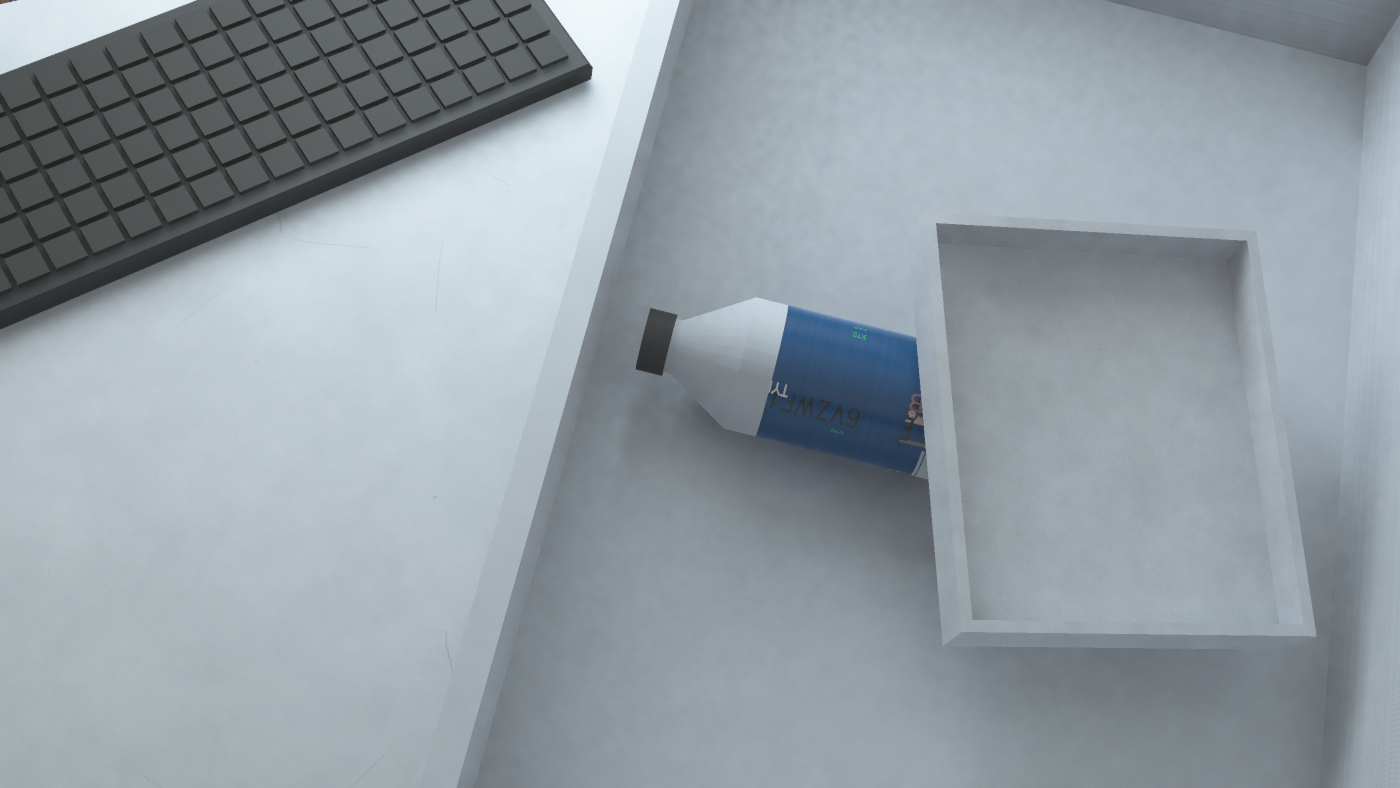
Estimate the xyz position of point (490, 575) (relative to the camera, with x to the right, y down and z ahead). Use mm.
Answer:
(-83, 72, 853)

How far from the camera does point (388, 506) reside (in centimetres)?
99.5

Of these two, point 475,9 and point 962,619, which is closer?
point 962,619

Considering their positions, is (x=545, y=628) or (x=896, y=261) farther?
(x=896, y=261)

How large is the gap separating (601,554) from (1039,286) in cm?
24.1

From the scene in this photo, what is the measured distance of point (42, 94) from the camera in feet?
3.496

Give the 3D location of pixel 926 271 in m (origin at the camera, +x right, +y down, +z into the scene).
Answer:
(0.103, -0.056, 0.979)

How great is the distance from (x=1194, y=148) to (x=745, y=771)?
1.439 feet

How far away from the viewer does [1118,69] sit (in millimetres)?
1177

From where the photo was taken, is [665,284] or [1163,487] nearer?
[1163,487]

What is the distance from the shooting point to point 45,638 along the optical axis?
0.943 meters

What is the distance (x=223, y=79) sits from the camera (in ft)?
3.544

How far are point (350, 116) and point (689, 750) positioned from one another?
368 millimetres

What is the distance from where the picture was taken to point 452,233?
1073 mm

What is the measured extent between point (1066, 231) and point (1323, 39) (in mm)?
284

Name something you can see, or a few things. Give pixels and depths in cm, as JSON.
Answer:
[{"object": "keyboard", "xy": [241, 122], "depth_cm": 107.0}, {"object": "bottle", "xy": [798, 379], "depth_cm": 98.4}]

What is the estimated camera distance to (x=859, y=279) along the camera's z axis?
108.7 centimetres

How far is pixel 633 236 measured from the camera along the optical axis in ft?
3.550
